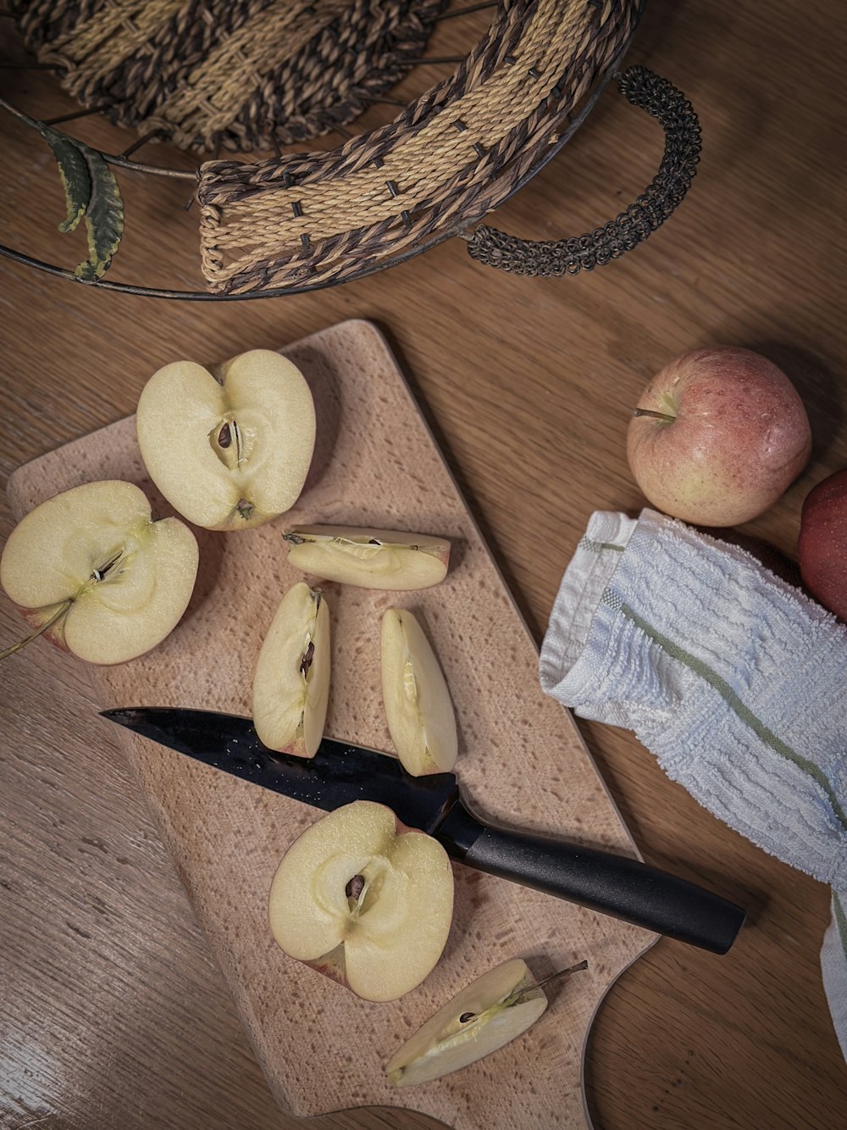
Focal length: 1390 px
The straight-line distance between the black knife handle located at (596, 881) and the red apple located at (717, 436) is 17.6 cm.
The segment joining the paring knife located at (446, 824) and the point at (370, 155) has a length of 25.6 cm.
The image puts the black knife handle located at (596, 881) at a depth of 53.8 cm.
